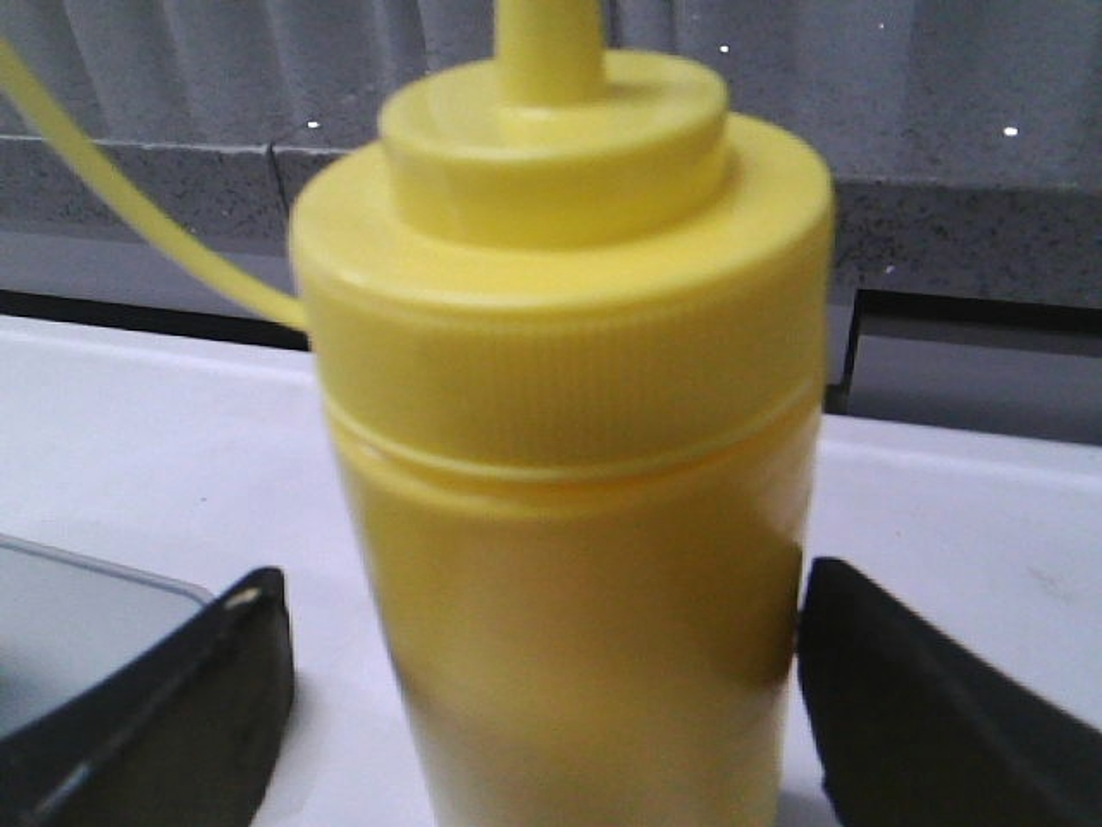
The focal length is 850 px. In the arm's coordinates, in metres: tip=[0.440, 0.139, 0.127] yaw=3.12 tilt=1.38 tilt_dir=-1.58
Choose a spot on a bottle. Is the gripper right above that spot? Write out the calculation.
Bottle: pixel (563, 274)
Going straight down, the gripper lands at: (567, 626)
Gap right in the image ≈ 0.004 m
Gap up in the image ≈ -0.013 m (measured parallel to the ground, though from here the point appears above the landing spot)
Image right, in the arm's axes = (cos(yaw), sin(yaw)) = (cos(3.12), sin(3.12)) = (-1.000, 0.022)
Image up, in the arm's axes = (-sin(yaw), cos(yaw)) = (-0.022, -1.000)
Move = gap right * image right + gap up * image up = 0.004 * (-1.000, 0.022) + (-0.013) * (-0.022, -1.000) = (-0.004, 0.013) m
Goal = tip + move = (0.440, 0.139) + (-0.004, 0.013) = (0.436, 0.152) m
Length of the move = sqrt((-0.004)^2 + 0.013^2) = 0.014 m
Lined up (within 0.02 m)? 0.014 < 0.02, so yes
